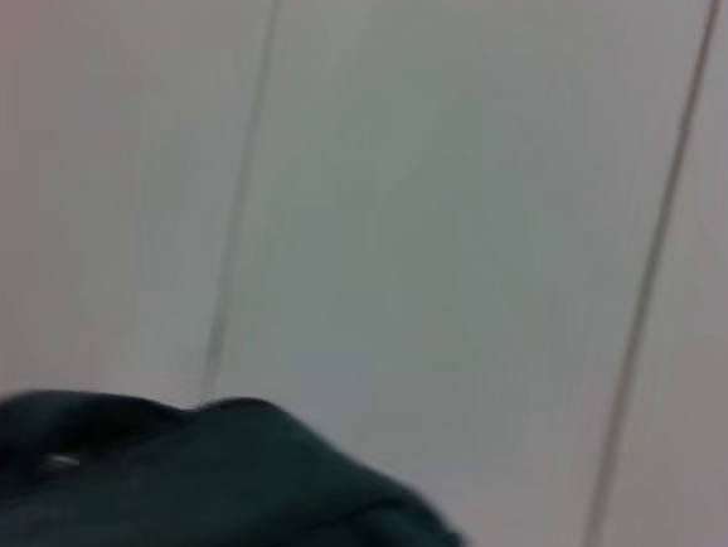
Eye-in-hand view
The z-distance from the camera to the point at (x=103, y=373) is 76.2 cm.
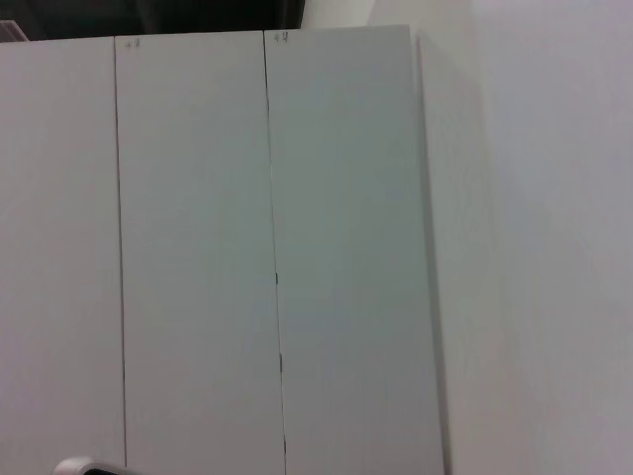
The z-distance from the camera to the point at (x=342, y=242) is 138.7 cm.
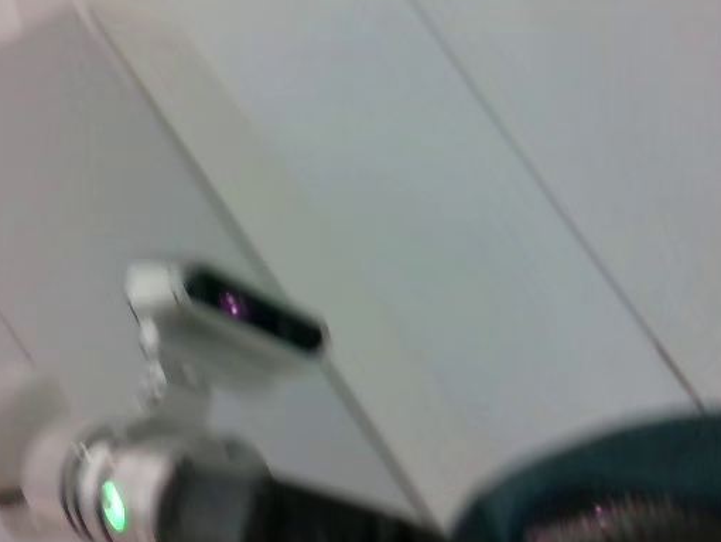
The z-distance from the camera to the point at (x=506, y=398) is 83.3 cm.
